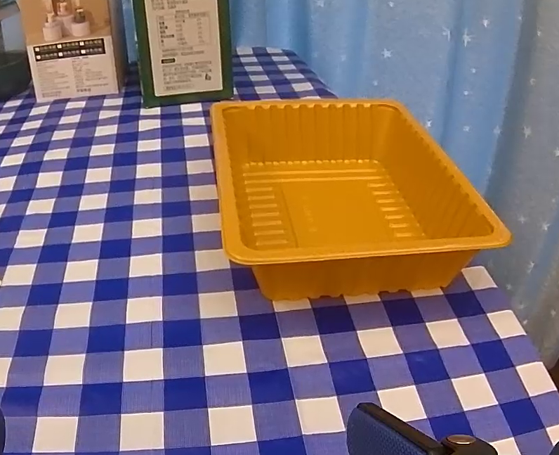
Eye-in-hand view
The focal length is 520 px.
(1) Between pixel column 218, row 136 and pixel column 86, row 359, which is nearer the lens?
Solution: Pixel column 86, row 359.
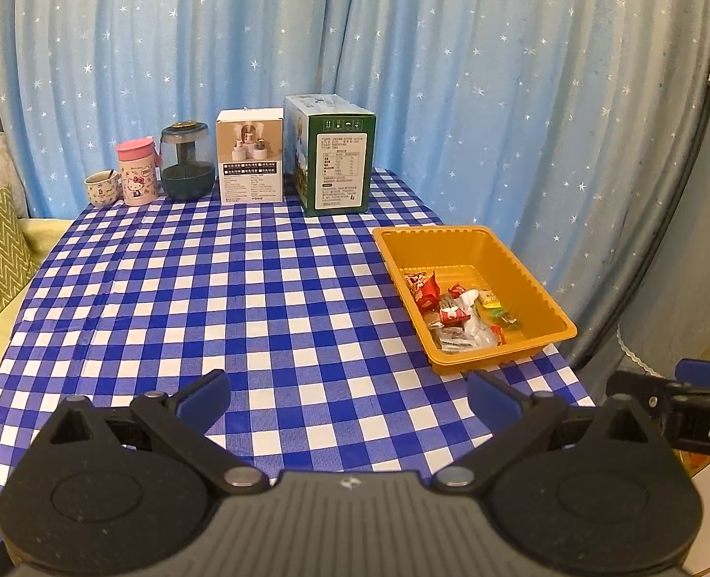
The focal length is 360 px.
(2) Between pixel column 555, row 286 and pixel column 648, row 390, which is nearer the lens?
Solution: Pixel column 648, row 390.
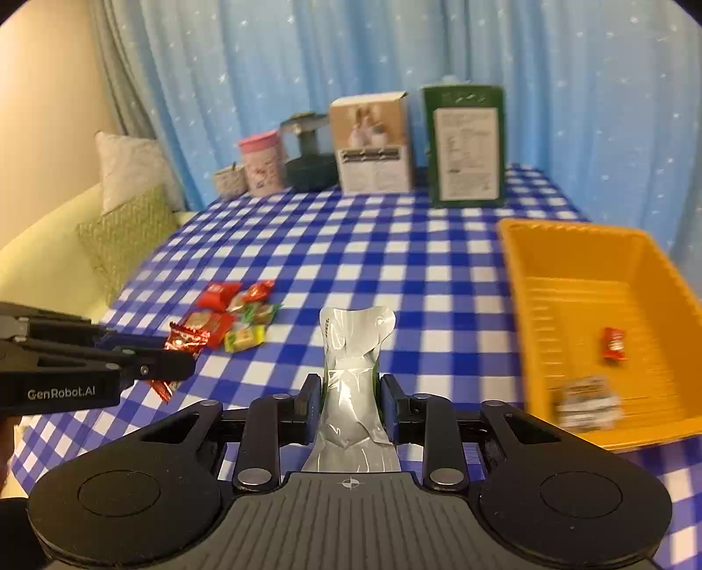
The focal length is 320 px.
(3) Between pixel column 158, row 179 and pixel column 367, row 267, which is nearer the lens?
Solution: Pixel column 367, row 267.
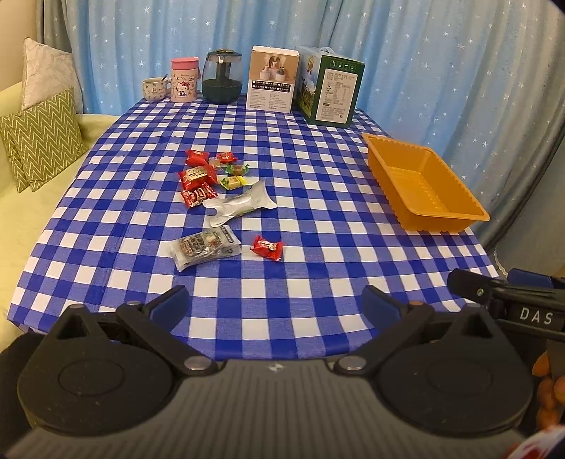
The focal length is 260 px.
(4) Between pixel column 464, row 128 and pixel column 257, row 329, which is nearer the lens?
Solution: Pixel column 257, row 329.
